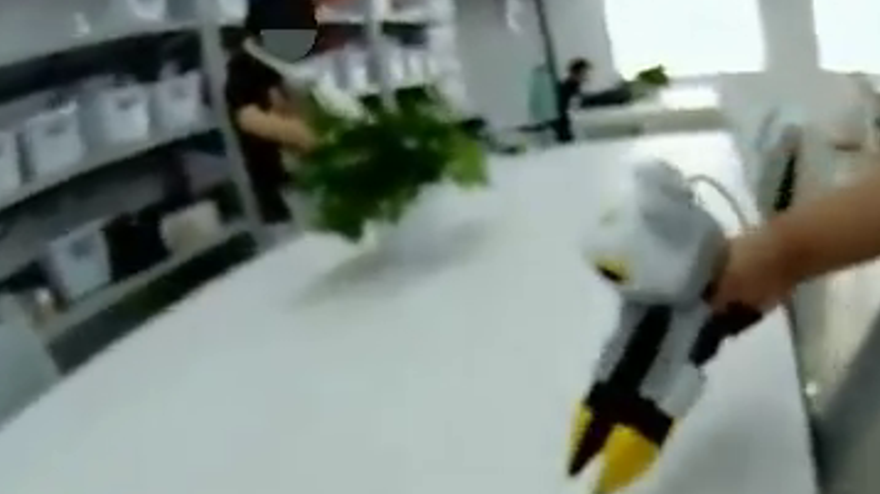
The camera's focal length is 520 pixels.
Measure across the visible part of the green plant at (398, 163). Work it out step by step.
True size: about 33.0 cm
Endpoints: (297, 170), (484, 158)
Apparent size = sqrt((484 - 297)^2 + (170 - 158)^2) = 187 px
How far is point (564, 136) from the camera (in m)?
2.153
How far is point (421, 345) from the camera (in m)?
0.625
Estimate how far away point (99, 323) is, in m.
2.070
